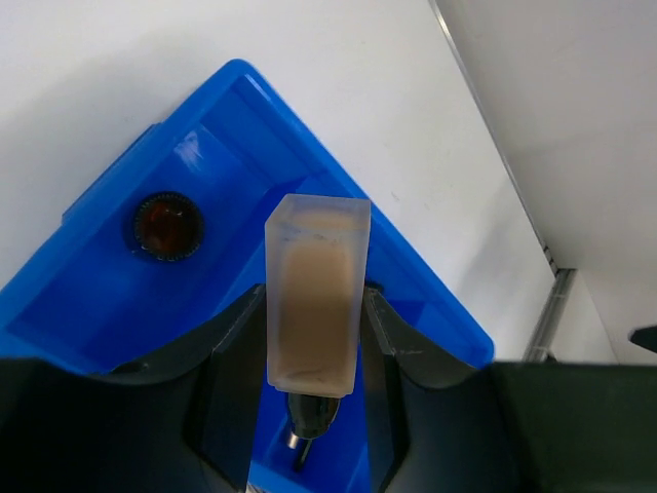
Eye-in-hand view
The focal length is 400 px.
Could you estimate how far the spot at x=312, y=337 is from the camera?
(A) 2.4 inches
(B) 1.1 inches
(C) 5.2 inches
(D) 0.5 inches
C

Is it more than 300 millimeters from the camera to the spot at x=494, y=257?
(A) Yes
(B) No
A

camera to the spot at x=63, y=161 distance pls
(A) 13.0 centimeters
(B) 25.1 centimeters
B

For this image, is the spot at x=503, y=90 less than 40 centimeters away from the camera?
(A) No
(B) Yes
A

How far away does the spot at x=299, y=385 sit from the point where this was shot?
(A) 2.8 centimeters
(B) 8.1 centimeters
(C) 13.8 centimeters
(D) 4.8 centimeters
C

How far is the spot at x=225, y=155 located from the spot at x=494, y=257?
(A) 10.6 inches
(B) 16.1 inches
B

